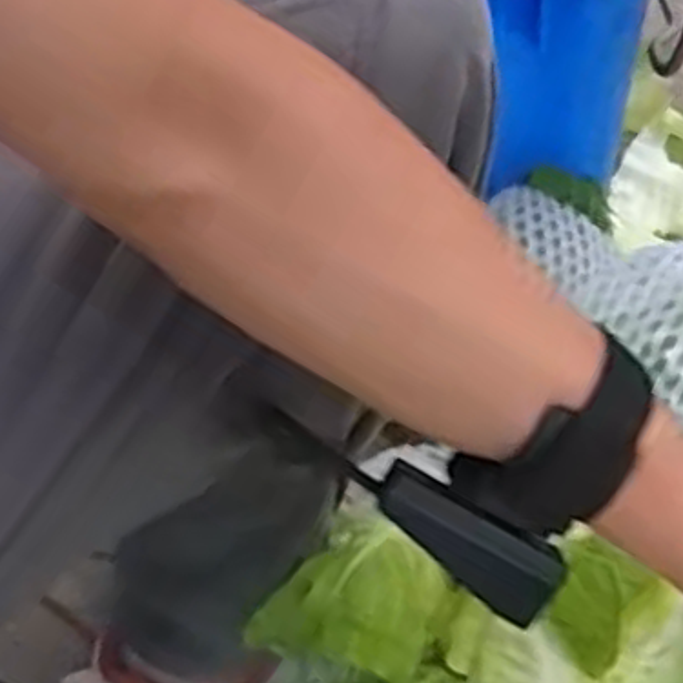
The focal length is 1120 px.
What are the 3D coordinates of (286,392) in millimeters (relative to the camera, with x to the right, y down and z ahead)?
(-20, 19, 433)

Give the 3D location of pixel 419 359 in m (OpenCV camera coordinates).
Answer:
(0.024, 0.005, 0.338)

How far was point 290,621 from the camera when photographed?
544 millimetres

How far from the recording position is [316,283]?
33.1cm

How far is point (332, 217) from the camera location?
0.32 m

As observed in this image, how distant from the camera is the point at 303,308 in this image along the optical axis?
0.34m

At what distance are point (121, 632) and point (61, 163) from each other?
0.35 metres

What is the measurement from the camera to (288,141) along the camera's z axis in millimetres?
316

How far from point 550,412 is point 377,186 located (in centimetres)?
8.9

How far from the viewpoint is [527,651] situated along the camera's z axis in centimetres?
55.8

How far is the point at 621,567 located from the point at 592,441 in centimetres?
18.4

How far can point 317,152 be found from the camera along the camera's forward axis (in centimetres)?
31.8

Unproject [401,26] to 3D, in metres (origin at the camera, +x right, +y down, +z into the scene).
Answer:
(0.021, -0.107, 0.371)

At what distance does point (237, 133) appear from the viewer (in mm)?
312

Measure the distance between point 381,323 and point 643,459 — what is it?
0.319ft

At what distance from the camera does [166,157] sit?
0.31 metres
